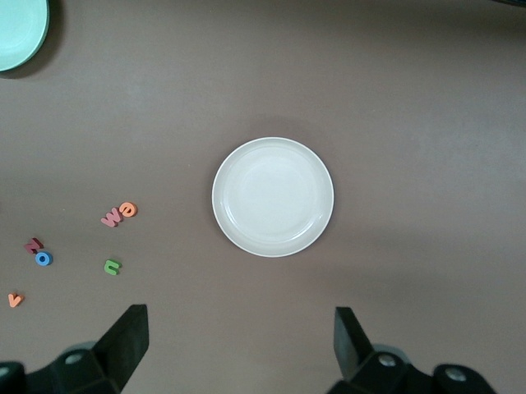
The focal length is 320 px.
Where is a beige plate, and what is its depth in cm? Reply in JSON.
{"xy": [273, 196], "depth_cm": 53.9}
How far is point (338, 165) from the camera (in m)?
0.53
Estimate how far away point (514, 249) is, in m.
0.54
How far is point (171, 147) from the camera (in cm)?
53.6
